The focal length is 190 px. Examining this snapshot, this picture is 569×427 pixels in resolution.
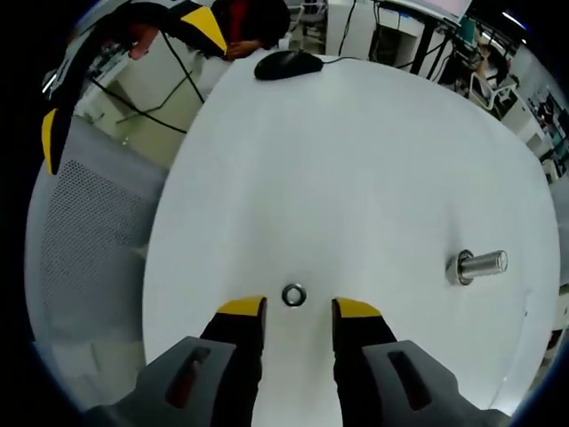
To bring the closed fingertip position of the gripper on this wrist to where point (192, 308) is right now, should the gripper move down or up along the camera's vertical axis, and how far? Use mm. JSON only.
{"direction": "down", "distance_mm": 19}

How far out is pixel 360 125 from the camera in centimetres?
19.3

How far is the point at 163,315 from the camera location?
136mm

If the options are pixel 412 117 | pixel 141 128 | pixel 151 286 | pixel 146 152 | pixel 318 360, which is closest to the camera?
pixel 318 360

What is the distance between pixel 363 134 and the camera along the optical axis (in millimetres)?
188

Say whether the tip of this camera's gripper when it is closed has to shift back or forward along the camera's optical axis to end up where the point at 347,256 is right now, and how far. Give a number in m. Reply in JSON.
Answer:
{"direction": "forward", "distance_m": 0.023}

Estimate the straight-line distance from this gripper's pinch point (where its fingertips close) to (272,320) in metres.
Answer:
0.029

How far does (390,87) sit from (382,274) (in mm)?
288

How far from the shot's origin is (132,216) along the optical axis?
0.160m

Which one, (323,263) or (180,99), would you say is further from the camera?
(180,99)

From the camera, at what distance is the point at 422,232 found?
15.0cm

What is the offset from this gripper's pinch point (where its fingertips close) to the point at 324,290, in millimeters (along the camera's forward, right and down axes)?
(15, 22, -4)

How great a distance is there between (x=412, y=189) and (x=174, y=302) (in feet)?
0.855

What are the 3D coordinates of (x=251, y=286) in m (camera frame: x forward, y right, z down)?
(0.144, -0.033, 0.055)

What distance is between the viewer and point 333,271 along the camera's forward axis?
0.475 feet

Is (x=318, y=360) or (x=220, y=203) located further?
(x=220, y=203)

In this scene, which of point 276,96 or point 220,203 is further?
point 276,96

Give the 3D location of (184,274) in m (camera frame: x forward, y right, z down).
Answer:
(0.149, -0.099, 0.052)

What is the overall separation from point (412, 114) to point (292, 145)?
0.623 ft

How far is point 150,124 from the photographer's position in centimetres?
118.5

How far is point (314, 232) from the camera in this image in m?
0.156

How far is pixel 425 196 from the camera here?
161mm

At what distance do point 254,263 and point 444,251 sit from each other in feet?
0.603

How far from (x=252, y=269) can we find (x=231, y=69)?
1.141 ft

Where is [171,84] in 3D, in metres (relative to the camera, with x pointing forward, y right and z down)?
(1.260, -1.224, -1.364)

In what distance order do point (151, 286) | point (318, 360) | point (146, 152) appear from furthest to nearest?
point (146, 152) > point (151, 286) > point (318, 360)

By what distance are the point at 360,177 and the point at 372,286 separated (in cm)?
10.1
